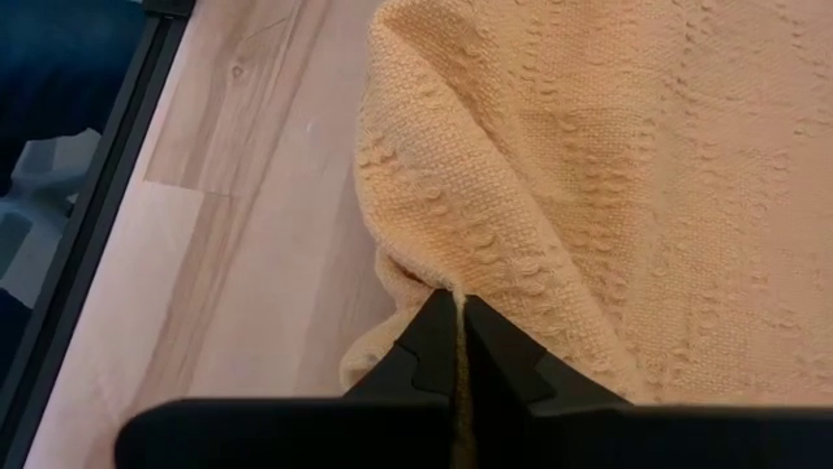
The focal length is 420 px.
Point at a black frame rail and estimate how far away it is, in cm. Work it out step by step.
Pixel: (44, 343)
Edge pixels: (68, 222), (107, 237)
Size in the image = sqrt((107 - 68)^2 + (237 - 222)^2) = 42 px
Real size ≈ 1.8 cm
Depth = focal length * real size / size in the image = 420 * 1.8 / 42 = 18.0 cm
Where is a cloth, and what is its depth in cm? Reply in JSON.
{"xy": [594, 162], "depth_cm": 16.2}
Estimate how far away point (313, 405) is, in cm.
3.4
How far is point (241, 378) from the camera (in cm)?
16.4
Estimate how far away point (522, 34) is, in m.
0.165
